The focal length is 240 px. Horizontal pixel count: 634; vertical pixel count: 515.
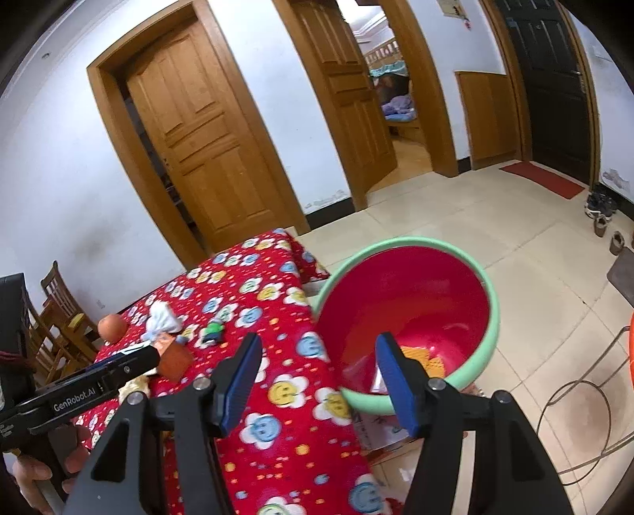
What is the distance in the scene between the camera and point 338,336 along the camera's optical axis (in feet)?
1.219

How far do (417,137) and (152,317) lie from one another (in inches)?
135.24

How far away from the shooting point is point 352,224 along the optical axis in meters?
1.576

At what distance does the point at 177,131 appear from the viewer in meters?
1.359

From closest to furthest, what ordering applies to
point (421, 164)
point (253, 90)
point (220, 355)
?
point (220, 355)
point (253, 90)
point (421, 164)

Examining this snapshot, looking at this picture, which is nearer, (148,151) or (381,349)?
(381,349)

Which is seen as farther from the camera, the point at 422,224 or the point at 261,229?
the point at 261,229

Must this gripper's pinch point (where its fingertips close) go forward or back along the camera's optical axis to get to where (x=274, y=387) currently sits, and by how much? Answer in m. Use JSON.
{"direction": "forward", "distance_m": 0.086}

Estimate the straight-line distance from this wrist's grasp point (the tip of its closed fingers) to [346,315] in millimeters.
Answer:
257

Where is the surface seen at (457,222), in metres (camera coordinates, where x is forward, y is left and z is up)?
(1.222, -0.808, 0.307)

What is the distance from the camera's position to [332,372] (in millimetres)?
220

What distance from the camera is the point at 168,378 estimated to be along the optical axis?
0.243 m

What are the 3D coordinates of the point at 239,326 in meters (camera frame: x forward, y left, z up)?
(0.303, 0.103, -0.067)

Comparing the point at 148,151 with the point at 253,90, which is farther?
the point at 148,151

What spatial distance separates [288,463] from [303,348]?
0.118 meters

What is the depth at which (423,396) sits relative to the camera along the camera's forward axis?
70 millimetres

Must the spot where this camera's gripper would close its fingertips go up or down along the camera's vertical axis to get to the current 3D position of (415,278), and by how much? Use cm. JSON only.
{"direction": "up", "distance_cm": 3.1}

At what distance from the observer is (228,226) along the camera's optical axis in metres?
1.862

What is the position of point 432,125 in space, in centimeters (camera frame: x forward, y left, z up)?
(153.8, -93.5, 121.9)

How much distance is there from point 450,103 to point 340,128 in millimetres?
950

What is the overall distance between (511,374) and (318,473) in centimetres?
74.1

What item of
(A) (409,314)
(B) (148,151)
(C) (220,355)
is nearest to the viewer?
(C) (220,355)

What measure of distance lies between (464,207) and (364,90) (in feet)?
4.397

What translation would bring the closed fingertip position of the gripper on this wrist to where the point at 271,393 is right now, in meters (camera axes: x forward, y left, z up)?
(0.081, 0.045, -0.077)

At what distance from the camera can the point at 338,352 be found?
0.376 m

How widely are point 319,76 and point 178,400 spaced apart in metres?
1.646

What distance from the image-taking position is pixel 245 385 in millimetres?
89
